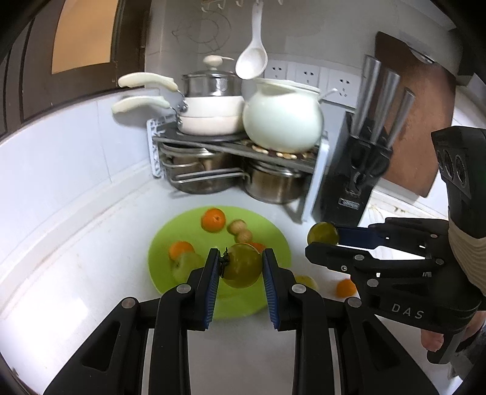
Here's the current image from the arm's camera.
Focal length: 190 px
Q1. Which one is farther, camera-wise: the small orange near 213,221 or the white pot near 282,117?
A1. The small orange

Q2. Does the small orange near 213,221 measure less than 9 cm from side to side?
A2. Yes

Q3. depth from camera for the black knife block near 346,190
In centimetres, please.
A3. About 31.4 cm

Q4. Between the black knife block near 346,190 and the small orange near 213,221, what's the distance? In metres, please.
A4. About 0.253 m

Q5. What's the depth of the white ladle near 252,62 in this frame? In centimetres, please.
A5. About 31.8 cm

